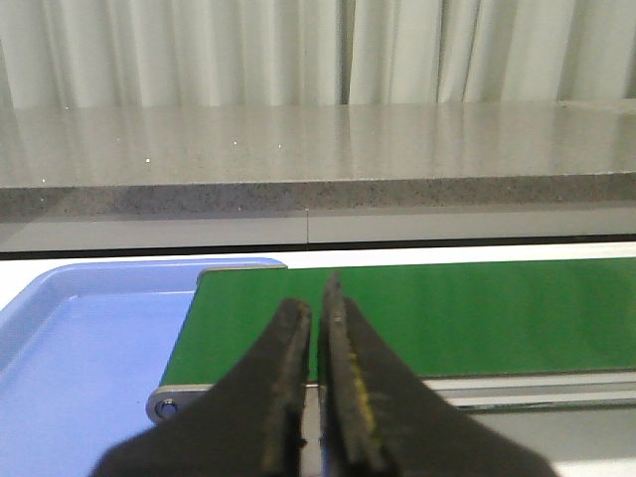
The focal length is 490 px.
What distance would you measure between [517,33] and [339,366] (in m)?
1.281

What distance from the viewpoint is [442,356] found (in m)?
0.320

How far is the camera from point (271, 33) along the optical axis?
43.78 inches

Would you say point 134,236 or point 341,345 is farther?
point 134,236

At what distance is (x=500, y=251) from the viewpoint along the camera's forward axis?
2.037 feet

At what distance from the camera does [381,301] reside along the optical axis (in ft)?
1.265

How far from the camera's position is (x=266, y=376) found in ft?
0.261

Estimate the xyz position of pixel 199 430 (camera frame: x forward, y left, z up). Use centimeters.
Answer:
(6.4, 1.6, -2.8)

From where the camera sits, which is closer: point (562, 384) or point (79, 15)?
point (562, 384)

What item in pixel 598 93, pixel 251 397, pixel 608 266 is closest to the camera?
pixel 251 397

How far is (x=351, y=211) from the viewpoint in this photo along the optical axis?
62.0 centimetres

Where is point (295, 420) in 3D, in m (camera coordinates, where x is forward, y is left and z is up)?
(0.081, 0.004, -0.034)

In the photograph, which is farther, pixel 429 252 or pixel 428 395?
pixel 429 252

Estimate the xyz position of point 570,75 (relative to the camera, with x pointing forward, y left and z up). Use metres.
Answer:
(1.235, -0.633, 0.355)

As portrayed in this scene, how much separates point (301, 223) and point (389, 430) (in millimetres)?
561

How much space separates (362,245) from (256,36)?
0.703 metres

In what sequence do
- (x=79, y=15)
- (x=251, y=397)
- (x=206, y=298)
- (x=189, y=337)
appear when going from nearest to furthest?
(x=251, y=397), (x=189, y=337), (x=206, y=298), (x=79, y=15)

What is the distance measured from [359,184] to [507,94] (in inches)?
31.55

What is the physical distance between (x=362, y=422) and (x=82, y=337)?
0.460 meters

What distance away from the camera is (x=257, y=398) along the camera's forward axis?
7.2 cm

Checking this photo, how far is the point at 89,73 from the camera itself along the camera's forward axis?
44.52 inches

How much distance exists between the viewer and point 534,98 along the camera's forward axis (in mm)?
1207

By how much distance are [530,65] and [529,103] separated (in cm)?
11.2
